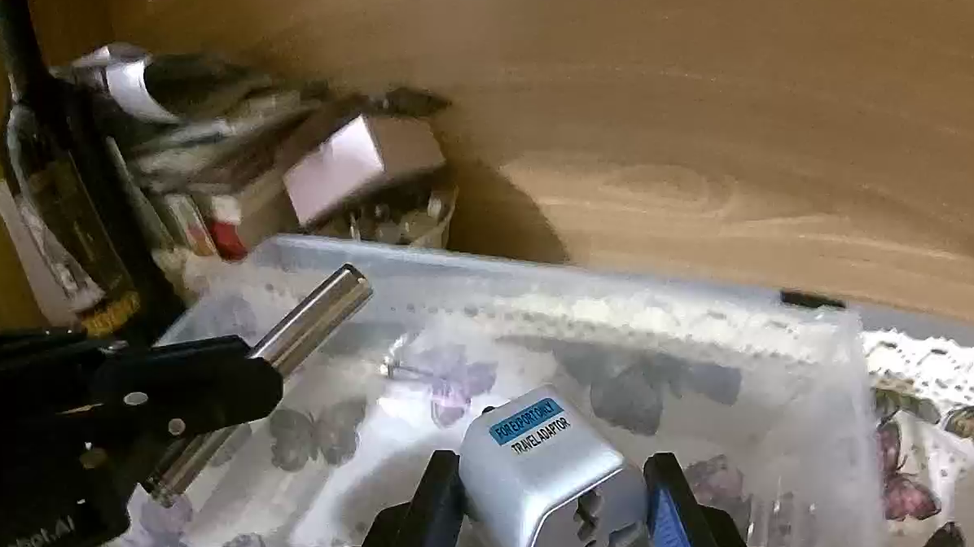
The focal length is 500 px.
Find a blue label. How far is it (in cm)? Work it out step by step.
Position in the image: (511, 428)
Opposite edges: (492, 437), (558, 403)
Size in the image = √((558 − 492)² + (437 − 403)²) = 74 px
True size ≈ 1.6 cm
Distance = focal length × true size ÷ size in the image = 500 × 1.6 ÷ 74 = 10.8 cm
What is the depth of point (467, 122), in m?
0.285
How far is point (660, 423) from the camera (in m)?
0.212
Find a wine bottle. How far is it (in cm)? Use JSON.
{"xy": [136, 307], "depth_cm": 23.5}
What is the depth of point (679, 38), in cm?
21.9
